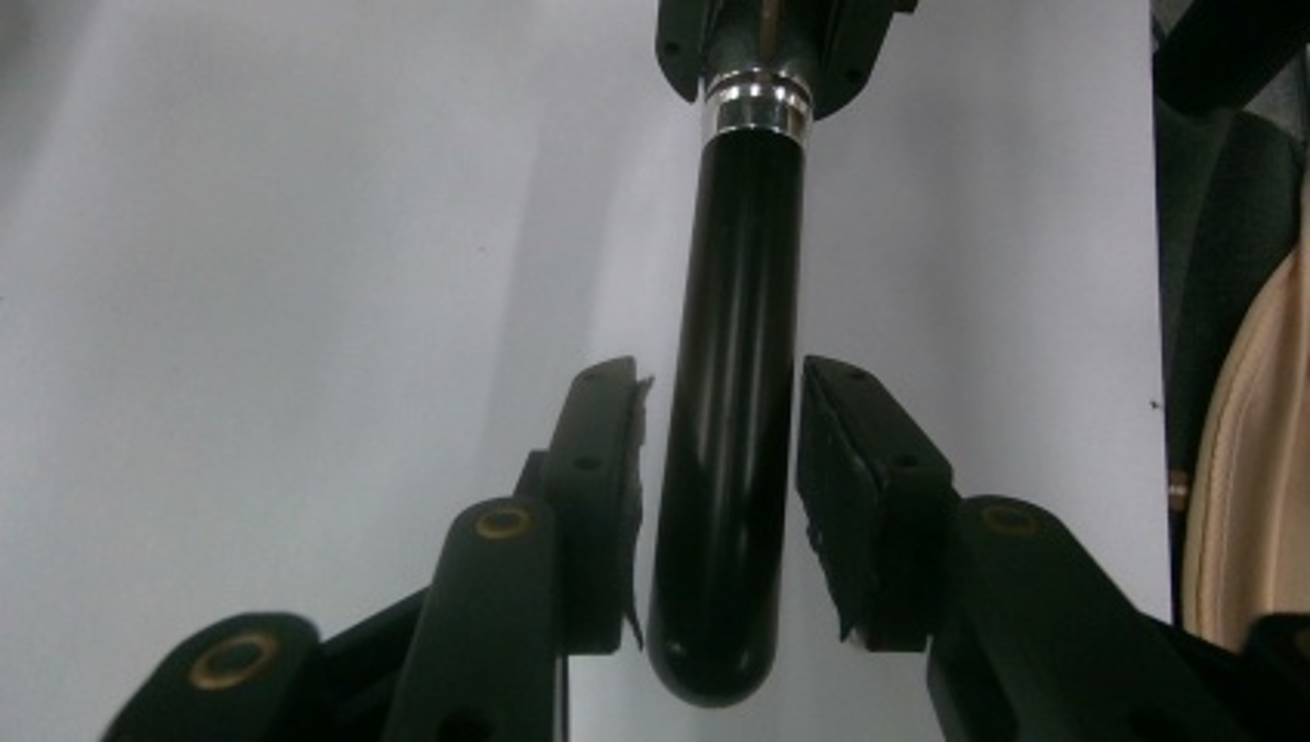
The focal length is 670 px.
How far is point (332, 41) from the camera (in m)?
0.174
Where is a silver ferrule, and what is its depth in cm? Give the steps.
Pixel: (758, 100)
Opposite edges: (705, 103), (810, 109)
Apparent size = sqrt((810 - 705)^2 + (109 - 103)^2) = 105 px
True size ≈ 1.4 cm
Distance from the camera = focal length * true size / apparent size = 670 * 1.4 / 105 = 8.9 cm
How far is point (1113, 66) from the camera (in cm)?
18.9
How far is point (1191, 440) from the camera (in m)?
0.225
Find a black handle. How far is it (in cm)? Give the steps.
Pixel: (724, 471)
Opposite edges: (706, 704), (751, 130)
Apparent size = sqrt((751 - 706)^2 + (704 - 130)^2) = 576 px
True size ≈ 7.1 cm
Distance from the camera = focal length * true size / apparent size = 670 * 7.1 / 576 = 8.3 cm
